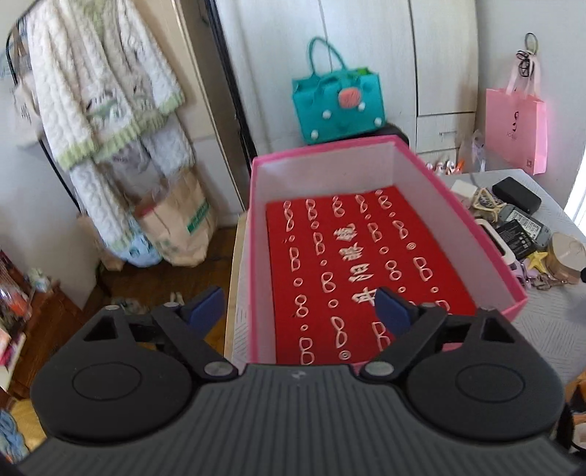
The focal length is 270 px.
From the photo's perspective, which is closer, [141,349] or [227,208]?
[141,349]

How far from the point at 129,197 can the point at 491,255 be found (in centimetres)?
160.0

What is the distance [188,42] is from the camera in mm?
865

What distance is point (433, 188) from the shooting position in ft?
0.956

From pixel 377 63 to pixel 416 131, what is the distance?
0.372 m

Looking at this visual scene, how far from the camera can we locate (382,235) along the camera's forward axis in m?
0.343

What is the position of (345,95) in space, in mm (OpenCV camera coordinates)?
(153, -418, 790)

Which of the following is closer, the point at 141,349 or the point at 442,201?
the point at 141,349

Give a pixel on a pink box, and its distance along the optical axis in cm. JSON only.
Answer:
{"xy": [473, 227], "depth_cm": 22.2}

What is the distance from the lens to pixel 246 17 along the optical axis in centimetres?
75.3

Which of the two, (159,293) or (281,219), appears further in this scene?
(159,293)

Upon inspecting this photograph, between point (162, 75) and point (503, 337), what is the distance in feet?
3.655

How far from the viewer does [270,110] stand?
39.51 inches

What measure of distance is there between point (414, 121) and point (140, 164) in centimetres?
131.4

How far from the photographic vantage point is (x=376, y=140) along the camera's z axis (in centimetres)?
36.2

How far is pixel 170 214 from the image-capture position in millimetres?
987

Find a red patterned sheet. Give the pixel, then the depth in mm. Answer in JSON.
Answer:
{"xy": [366, 270], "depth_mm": 310}

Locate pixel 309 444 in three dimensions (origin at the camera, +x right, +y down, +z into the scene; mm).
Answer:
(2, 40, 39)

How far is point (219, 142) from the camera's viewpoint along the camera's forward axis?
3.872 feet
